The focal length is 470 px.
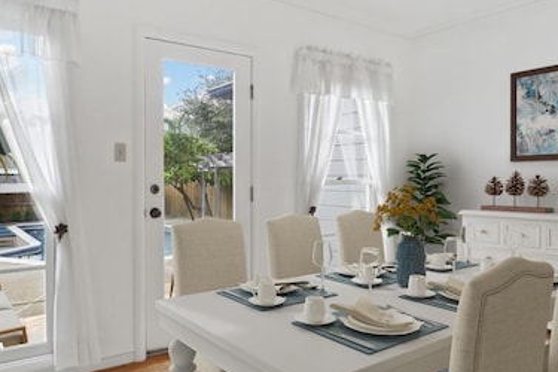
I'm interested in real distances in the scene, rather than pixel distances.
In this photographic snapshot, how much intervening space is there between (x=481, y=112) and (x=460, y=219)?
102 centimetres

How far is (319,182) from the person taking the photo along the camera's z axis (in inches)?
161

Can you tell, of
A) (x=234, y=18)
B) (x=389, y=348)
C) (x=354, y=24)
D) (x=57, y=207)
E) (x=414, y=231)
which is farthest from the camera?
(x=354, y=24)

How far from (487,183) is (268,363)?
3.51 metres

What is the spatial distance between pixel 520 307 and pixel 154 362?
258 centimetres

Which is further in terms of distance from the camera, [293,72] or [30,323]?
[293,72]

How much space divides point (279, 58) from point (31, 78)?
1932 mm

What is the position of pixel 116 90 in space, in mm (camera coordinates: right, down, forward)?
(-1080, -637, 3043)

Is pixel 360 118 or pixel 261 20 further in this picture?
pixel 360 118

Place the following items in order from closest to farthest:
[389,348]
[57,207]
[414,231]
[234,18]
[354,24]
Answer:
1. [389,348]
2. [414,231]
3. [57,207]
4. [234,18]
5. [354,24]

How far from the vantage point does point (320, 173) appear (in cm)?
411

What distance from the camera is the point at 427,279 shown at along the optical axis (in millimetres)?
2294

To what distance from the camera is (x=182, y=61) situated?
335 centimetres

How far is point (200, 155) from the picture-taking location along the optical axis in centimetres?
347

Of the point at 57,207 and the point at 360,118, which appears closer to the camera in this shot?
the point at 57,207

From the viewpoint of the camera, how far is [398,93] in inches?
191

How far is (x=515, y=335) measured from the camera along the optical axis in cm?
121

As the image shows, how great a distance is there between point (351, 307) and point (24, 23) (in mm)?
2429

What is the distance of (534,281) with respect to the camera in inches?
48.6

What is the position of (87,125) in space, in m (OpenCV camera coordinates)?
(-1.23, -0.39, 2.93)

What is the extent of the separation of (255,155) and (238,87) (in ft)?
1.83

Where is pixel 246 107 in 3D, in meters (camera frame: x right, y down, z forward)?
(-0.27, -0.62, 3.70)

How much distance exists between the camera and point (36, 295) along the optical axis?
2.86m
